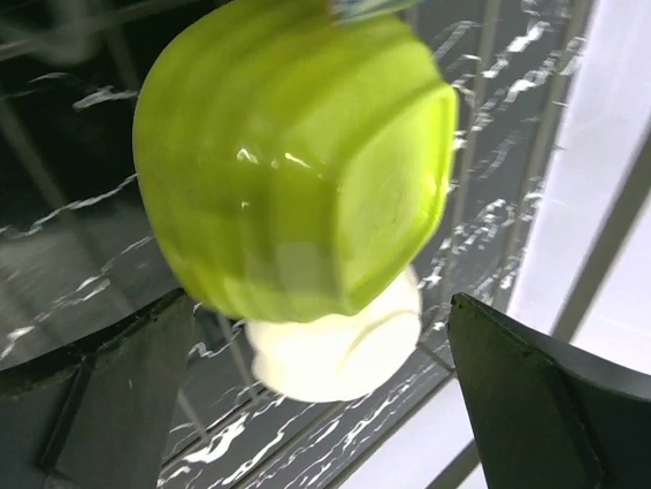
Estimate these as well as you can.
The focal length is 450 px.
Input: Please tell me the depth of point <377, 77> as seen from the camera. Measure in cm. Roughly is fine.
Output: 11 centimeters
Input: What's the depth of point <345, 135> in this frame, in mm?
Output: 102 millimeters
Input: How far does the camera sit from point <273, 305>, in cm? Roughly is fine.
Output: 13 centimeters
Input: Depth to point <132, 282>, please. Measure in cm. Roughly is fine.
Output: 17 centimeters
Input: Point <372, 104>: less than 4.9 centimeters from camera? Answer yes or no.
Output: No
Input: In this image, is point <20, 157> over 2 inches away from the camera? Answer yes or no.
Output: Yes
